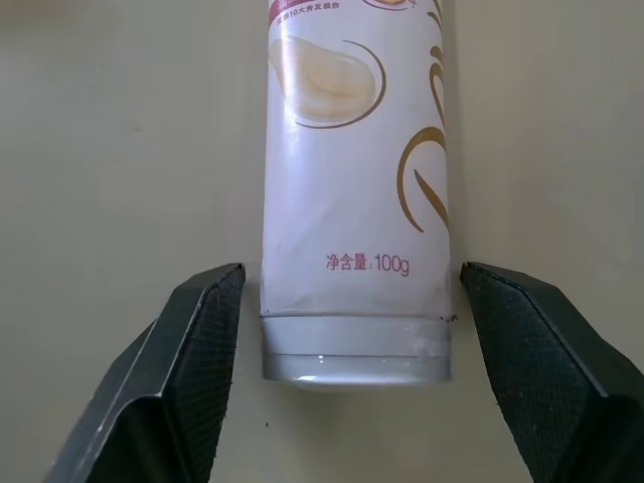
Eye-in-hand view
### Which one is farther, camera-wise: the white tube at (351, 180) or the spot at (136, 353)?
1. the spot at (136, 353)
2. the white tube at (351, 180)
2.

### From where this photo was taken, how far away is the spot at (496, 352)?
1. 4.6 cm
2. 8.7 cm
2.

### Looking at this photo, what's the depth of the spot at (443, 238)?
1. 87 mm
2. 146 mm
1.

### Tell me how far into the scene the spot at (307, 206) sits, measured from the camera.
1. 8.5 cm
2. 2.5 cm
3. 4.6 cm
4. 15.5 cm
1.

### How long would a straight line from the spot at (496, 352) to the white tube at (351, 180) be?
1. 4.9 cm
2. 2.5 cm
1.

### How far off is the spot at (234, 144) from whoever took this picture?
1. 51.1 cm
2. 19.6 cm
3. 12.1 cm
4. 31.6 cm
3.

